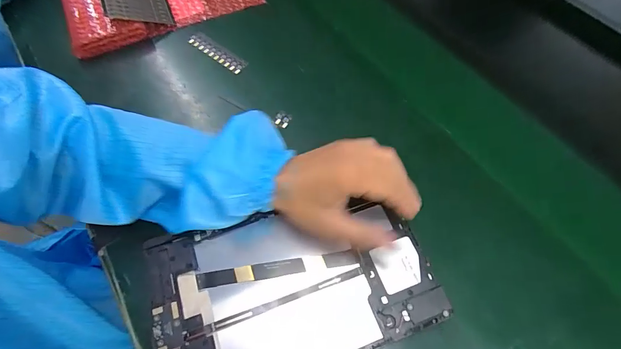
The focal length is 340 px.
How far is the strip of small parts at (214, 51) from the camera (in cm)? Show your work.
Opposite edges: (191, 35), (243, 69)
Real size: about 8.6 cm
Apparent size = sqrt((243 - 191)^2 + (69 - 35)^2) = 62 px
Distance from the camera = focal length * real size / apparent size = 340 * 8.6 / 62 = 47.2 cm
